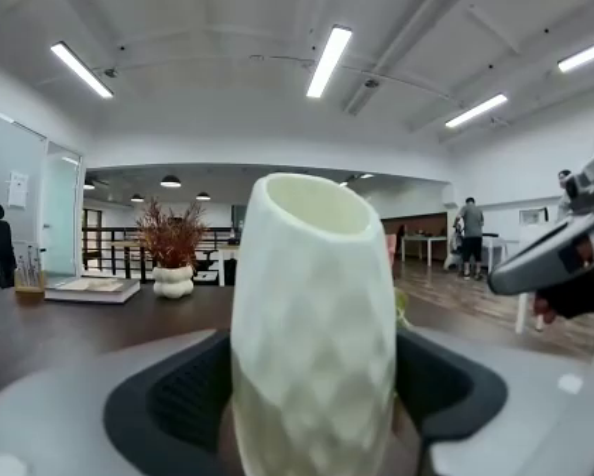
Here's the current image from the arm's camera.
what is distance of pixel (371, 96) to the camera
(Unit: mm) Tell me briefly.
The camera is separated from pixel (371, 96) by 3080 mm.

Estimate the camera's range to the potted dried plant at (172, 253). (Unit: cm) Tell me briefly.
Looking through the camera, the potted dried plant at (172, 253) is about 51.0 cm away.

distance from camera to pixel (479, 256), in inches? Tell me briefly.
From where the picture was taken, pixel (479, 256) is about 128.6 in away.

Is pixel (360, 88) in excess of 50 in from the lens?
yes

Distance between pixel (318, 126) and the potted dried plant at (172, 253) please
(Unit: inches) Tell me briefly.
As the crow flies, pixel (318, 126) to the potted dried plant at (172, 253) is 152.0 in.

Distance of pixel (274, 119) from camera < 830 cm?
yes

